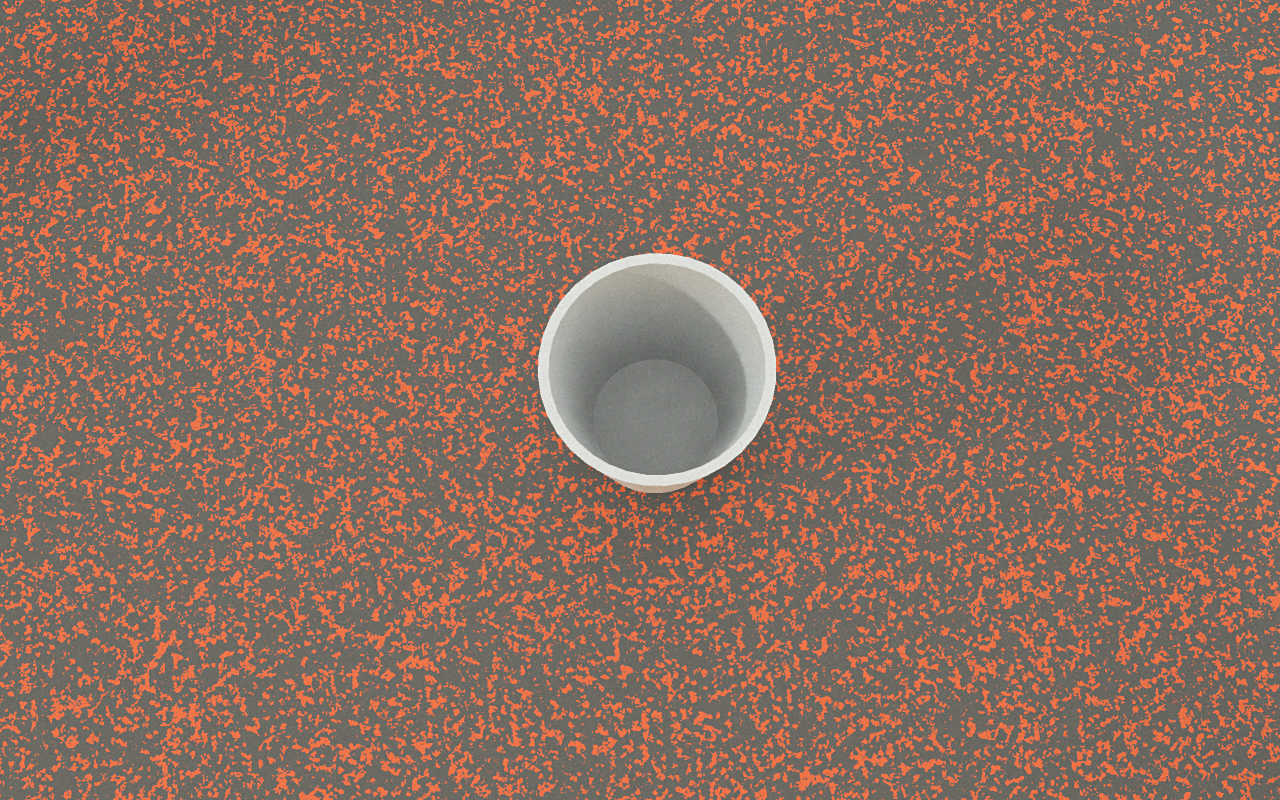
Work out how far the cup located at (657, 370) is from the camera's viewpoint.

537 mm

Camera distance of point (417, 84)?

562 mm

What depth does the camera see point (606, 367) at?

526 mm

